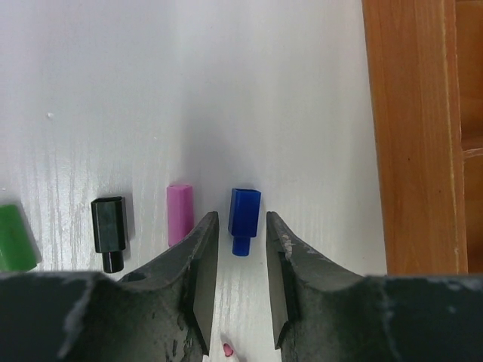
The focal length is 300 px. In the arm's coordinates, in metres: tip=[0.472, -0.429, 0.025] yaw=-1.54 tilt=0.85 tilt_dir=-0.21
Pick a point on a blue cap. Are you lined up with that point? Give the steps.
Blue cap: pixel (245, 200)
Going straight down, the gripper lands at: (241, 218)
Offset right in the picture ≈ 0.001 m
Offset up in the picture ≈ 0.010 m
Picture right, in the arm's axes = (cos(yaw), sin(yaw)) = (cos(-1.54), sin(-1.54)) = (0.031, -1.000)
Picture up, in the arm's axes = (-sin(yaw), cos(yaw)) = (1.000, 0.031)
Move = offset right × picture right + offset up × picture up = 0.001 × (0.031, -1.000) + 0.010 × (1.000, 0.031) = (0.010, -0.001) m
Target = tip + move = (0.472, -0.429) + (0.010, -0.001) = (0.482, -0.430) m
Distance to move = √(0.010² + (-0.001)²) = 0.010 m
Lined up (within 0.02 m)? 0.010 < 0.02, so yes
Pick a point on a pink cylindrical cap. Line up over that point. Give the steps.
Pink cylindrical cap: pixel (178, 194)
Going straight down, the gripper lands at: (241, 218)
Offset right in the picture ≈ -0.032 m
Offset up in the picture ≈ 0.013 m
Picture right, in the arm's axes = (cos(yaw), sin(yaw)) = (cos(-1.54), sin(-1.54)) = (0.031, -1.000)
Picture up, in the arm's axes = (-sin(yaw), cos(yaw)) = (1.000, 0.031)
Move = offset right × picture right + offset up × picture up = -0.032 × (0.031, -1.000) + 0.013 × (1.000, 0.031) = (0.012, 0.032) m
Target = tip + move = (0.472, -0.429) + (0.012, 0.032) = (0.484, -0.397) m
Distance to move = √(0.012² + 0.032²) = 0.034 m
Already lined up (within 0.02 m)? 0.034 ≥ 0.02, so no
